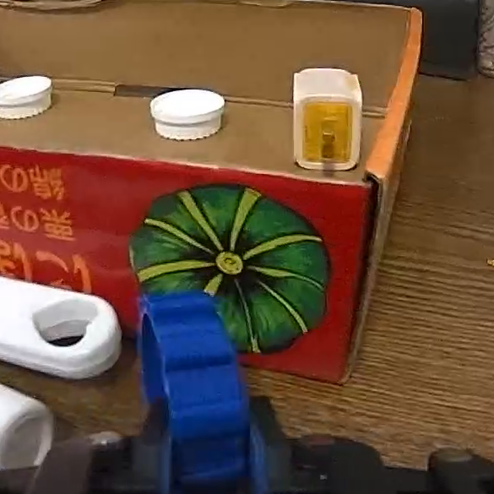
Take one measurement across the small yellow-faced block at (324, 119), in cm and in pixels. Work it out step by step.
Actual size ≈ 3.3 cm
Edge pixels: (293, 119), (361, 119)
Size in pixels = 361 - 293 = 68 px
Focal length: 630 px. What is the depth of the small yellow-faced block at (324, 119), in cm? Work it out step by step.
Distance = focal length * actual size / size in pixels = 630 * 3.3 / 68 = 30.6 cm
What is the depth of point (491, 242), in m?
0.254
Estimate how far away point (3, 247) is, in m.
0.205
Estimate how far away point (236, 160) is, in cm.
32.2
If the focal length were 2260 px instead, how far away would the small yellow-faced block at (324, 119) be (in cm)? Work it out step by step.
Distance = focal length * actual size / size in pixels = 2260 * 3.3 / 68 = 109.7 cm
